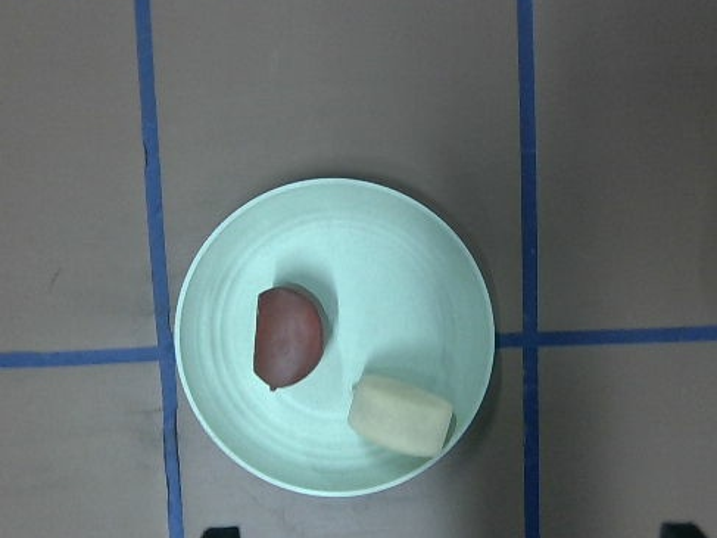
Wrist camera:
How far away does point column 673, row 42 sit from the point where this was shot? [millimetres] The camera is 428 millimetres from point column 673, row 42.
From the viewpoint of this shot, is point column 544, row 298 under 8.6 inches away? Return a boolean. false
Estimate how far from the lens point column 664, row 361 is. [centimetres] 44.1 centimetres, roughly.
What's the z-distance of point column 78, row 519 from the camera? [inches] Around 18.6 inches.
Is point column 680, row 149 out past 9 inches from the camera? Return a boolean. true
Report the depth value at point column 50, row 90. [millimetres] It's roughly 455 millimetres from the lens.
